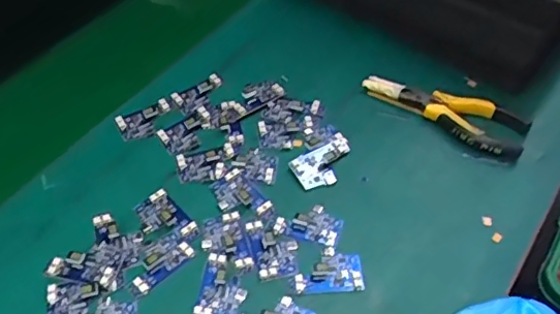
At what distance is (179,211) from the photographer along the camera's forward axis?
1.630ft

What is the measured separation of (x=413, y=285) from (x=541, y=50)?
0.878ft

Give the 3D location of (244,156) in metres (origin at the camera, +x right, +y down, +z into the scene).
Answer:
(-0.033, 0.000, 0.530)

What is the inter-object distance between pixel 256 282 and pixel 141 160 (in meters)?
0.166

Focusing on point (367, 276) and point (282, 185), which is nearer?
point (367, 276)

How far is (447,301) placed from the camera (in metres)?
0.448

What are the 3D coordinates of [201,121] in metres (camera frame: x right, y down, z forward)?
(-0.076, -0.035, 0.559)

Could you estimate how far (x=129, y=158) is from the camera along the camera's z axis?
0.536 metres

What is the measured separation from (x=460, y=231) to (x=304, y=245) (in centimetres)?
13.4

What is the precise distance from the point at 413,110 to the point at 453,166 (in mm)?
76

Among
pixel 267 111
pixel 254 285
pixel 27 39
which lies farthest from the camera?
pixel 27 39

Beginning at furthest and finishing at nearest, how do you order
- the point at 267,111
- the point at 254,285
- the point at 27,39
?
the point at 27,39
the point at 267,111
the point at 254,285

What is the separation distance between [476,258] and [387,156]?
0.399 feet

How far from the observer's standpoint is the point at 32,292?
445mm

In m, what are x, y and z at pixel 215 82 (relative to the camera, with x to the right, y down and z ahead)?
(-0.066, -0.077, 0.592)

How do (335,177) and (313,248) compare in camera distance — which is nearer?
(313,248)

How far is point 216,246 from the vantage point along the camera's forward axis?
0.474m

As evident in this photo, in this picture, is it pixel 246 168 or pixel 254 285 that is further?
pixel 246 168

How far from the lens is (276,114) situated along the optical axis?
1.873 feet

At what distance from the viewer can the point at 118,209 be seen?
1.634 feet

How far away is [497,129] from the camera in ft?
1.845

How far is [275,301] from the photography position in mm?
445

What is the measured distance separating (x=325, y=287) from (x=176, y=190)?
15.9 cm
